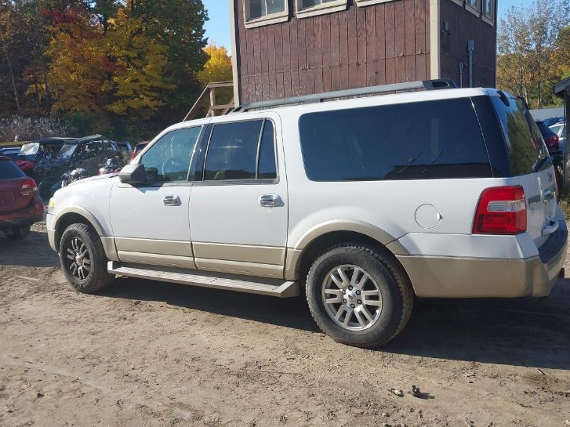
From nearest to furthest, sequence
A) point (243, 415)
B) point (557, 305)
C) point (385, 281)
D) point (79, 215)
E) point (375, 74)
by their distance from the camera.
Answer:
point (243, 415)
point (385, 281)
point (557, 305)
point (79, 215)
point (375, 74)

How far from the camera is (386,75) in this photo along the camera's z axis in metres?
12.9

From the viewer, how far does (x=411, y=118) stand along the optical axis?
163 inches

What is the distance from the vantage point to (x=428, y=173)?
3980mm

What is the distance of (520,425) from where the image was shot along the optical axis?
321cm

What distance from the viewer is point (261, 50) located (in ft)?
47.3

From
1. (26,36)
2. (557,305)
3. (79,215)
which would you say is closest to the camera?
(557,305)

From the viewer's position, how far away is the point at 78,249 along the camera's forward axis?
20.2ft

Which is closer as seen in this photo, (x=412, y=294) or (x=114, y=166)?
(x=412, y=294)

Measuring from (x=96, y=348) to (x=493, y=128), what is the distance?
3.52 meters

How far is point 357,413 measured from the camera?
11.1 feet

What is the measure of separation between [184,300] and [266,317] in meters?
1.11

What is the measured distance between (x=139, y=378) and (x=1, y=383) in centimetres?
98

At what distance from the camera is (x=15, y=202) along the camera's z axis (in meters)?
8.94

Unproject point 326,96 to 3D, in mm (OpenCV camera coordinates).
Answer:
(390, -1100, 5182)

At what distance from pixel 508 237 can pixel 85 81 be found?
3504 centimetres

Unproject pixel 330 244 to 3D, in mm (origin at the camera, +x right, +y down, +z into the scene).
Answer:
(368, 254, 4490)

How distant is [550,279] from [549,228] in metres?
0.58

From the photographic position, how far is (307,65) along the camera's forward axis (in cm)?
1382

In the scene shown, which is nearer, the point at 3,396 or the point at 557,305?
the point at 3,396

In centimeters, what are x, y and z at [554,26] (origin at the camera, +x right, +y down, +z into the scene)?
(2266, -1576, 4667)

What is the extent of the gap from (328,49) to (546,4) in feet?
133

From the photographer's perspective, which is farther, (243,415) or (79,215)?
(79,215)
